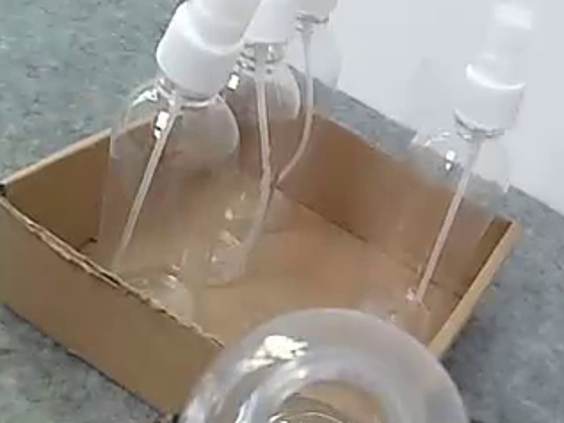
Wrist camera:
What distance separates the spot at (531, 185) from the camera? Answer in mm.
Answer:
506 millimetres
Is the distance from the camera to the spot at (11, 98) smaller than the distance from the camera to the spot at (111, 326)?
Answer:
no
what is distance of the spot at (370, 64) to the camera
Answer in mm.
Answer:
533 millimetres
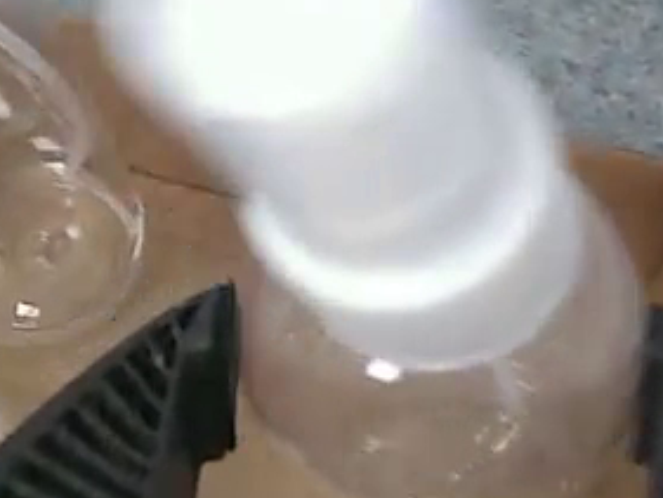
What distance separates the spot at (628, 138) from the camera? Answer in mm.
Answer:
249 millimetres
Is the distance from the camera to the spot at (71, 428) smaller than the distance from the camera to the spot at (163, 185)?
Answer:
yes
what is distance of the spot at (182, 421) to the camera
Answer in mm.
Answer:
113 millimetres
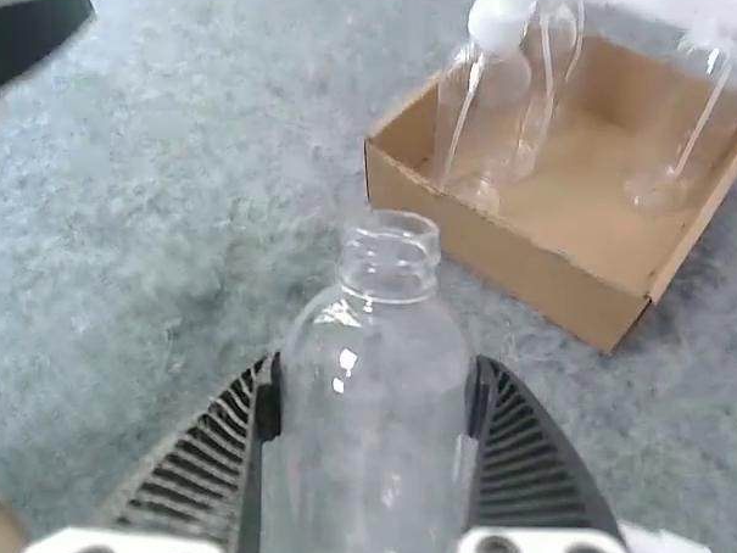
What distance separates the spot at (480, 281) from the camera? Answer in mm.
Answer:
294 millimetres
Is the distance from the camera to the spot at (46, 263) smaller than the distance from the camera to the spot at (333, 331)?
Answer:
no
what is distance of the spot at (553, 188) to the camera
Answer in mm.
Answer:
356 millimetres
